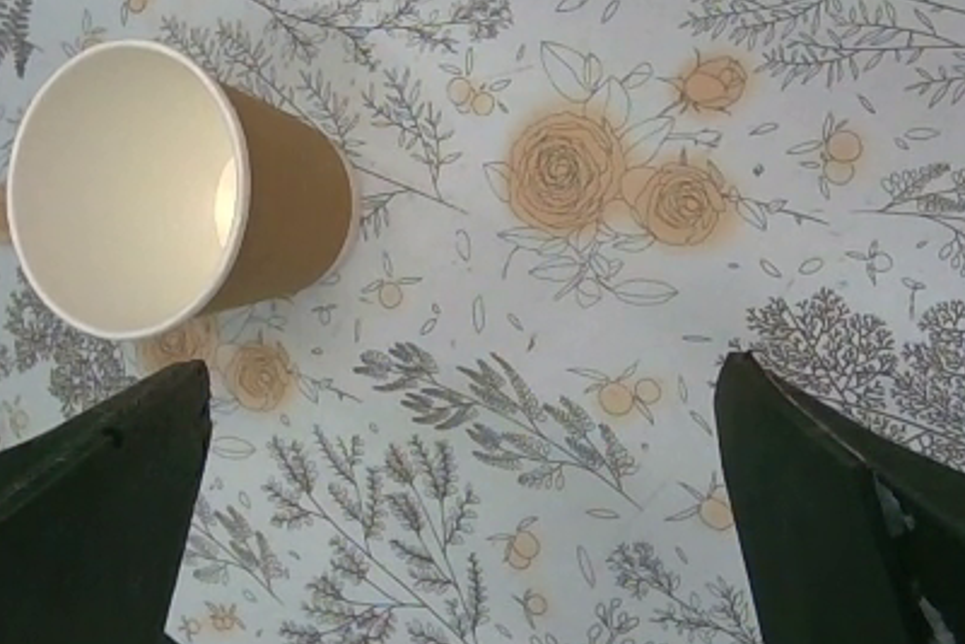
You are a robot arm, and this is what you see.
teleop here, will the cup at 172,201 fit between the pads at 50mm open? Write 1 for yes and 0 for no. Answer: 0
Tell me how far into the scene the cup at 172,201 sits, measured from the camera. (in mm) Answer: 345mm.
